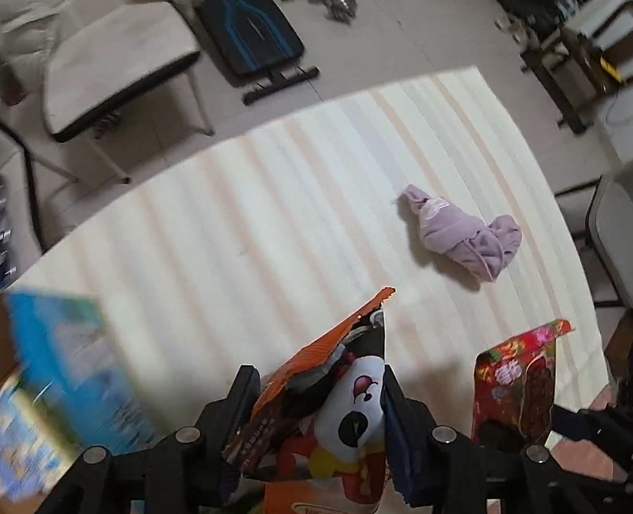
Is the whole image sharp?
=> No, it's blurry in places.
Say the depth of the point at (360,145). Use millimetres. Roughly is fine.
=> 281 mm
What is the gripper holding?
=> It is holding a snack-style packet with a cartoon character on it.
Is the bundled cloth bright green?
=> No, the bundled cloth is pale purple.
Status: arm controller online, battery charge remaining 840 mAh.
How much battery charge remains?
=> The remaining battery charge is 840 mAh.
